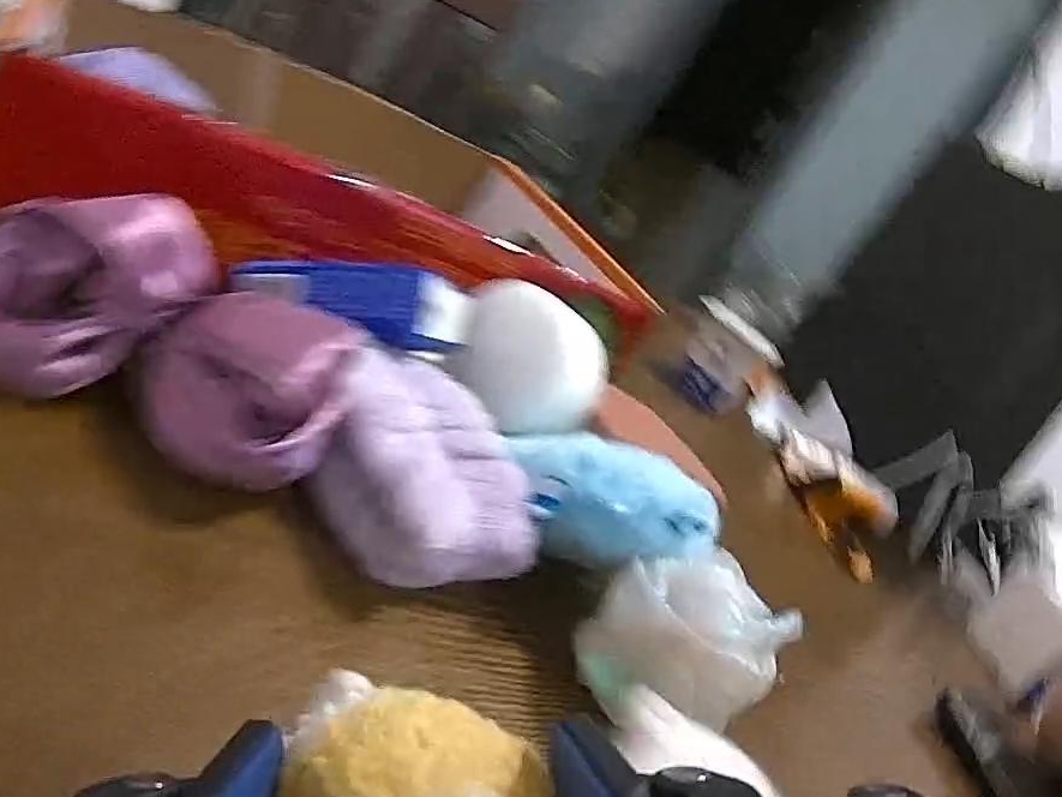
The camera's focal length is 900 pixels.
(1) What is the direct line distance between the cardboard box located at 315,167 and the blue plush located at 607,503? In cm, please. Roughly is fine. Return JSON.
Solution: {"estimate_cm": 18}
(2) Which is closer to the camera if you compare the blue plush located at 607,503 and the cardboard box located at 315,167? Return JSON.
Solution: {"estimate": "blue plush"}
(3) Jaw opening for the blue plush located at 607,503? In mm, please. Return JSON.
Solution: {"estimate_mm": 39}
